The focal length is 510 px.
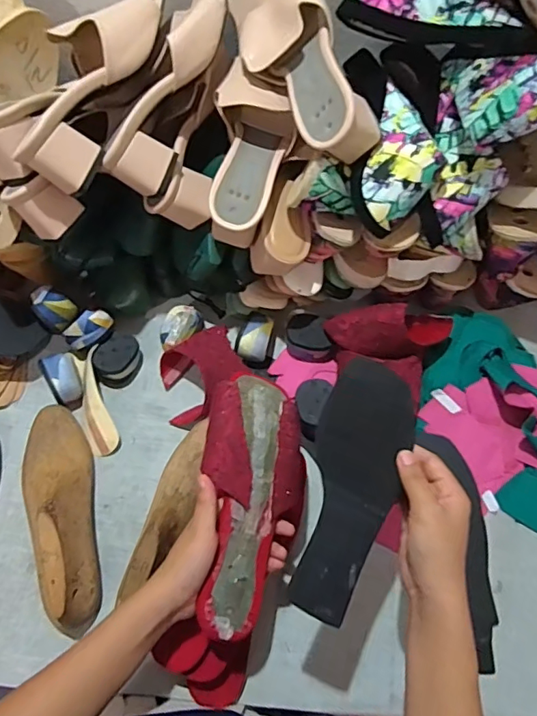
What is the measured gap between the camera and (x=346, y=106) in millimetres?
456

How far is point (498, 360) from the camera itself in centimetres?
64.6

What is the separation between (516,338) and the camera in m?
0.68

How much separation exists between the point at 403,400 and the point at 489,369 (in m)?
0.26

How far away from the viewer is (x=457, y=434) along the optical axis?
62.0 centimetres

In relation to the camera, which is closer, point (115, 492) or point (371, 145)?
point (371, 145)

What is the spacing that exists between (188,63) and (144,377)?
0.36 metres

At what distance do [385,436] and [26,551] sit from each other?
1.368 ft

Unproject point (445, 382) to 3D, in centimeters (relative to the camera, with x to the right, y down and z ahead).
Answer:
(21.6, 3.1, 63.3)

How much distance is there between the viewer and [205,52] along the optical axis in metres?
0.50

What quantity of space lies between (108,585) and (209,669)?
148 mm

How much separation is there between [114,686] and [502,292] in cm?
58.4

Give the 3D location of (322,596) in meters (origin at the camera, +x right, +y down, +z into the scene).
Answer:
(0.040, 0.177, 0.380)

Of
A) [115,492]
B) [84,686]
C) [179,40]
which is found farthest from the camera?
[115,492]

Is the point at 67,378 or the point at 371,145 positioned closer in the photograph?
the point at 371,145

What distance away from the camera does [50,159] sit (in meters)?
0.46

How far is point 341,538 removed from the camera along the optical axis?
0.40m

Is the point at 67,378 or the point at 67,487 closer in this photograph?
the point at 67,487

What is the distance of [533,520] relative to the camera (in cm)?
59.1

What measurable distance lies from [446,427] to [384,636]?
0.24 m

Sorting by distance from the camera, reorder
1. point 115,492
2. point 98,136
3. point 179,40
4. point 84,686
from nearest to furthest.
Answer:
point 84,686 < point 179,40 < point 98,136 < point 115,492

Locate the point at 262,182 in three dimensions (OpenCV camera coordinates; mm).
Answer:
(-7, -179, 526)

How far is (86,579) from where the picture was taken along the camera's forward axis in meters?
0.52
